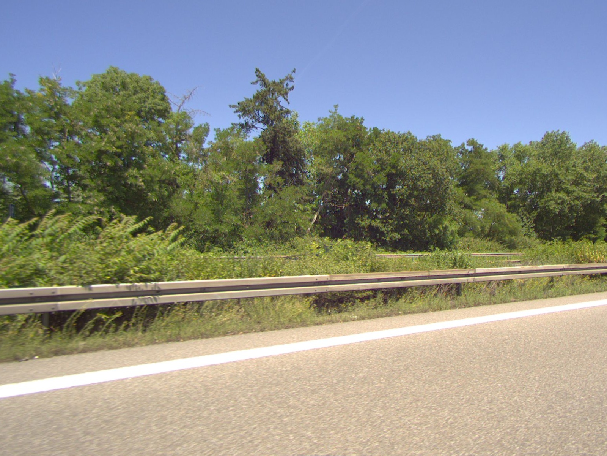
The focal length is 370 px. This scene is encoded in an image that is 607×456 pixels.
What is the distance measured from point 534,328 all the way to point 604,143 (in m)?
83.8

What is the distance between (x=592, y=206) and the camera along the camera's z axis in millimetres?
55672

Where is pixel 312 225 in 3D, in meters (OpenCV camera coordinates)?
(1.00, -0.20, 39.73)

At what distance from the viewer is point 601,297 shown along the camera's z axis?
8520 mm

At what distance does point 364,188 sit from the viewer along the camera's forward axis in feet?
132

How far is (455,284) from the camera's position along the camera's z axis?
8.90 metres

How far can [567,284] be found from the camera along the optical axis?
993 cm

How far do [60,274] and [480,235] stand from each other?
54.5 meters

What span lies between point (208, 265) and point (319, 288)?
199 centimetres

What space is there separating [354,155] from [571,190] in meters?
36.2

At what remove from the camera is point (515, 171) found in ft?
184

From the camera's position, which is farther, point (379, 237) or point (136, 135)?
point (379, 237)

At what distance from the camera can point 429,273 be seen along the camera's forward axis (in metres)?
7.95

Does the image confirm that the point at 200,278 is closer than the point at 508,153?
Yes

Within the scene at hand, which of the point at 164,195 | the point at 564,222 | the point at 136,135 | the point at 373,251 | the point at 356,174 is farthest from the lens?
the point at 564,222

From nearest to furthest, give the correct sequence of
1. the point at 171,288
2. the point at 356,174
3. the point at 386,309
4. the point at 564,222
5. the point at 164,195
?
the point at 171,288
the point at 386,309
the point at 164,195
the point at 356,174
the point at 564,222

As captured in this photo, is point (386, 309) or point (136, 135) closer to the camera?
point (386, 309)

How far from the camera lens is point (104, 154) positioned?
27694 mm

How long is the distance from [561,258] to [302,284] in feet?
33.9

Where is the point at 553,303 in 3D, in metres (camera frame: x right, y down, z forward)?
(5.40, 1.56, 7.76)

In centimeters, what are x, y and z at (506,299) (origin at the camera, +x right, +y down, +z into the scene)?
(457, 154, 813)

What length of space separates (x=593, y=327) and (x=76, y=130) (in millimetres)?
38443

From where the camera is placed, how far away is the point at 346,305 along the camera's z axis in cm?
739
